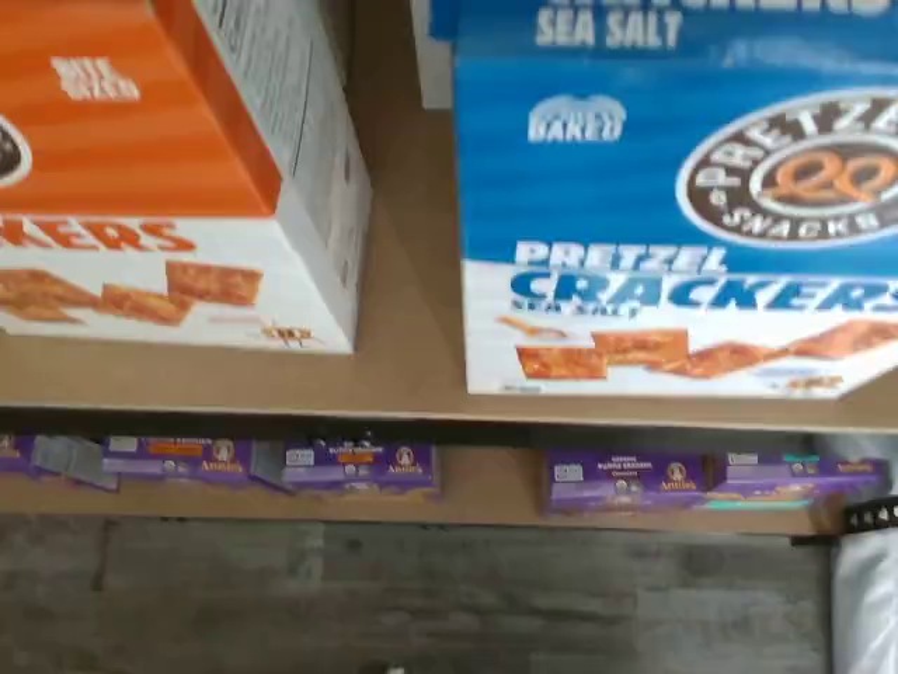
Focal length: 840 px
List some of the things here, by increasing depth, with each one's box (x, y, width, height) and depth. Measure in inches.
- blue pretzel cracker box: [432, 0, 466, 397], 6.6 in
- orange cracker box: [0, 0, 370, 352], 7.2 in
- purple snack box: [547, 449, 160, 64], 30.0 in
- purple snack box: [704, 452, 184, 58], 30.2 in
- purple snack box: [283, 442, 156, 56], 30.5 in
- purple snack box: [102, 437, 188, 54], 30.6 in
- purple snack box: [0, 434, 36, 43], 30.9 in
- purple snack box: [31, 435, 88, 56], 34.3 in

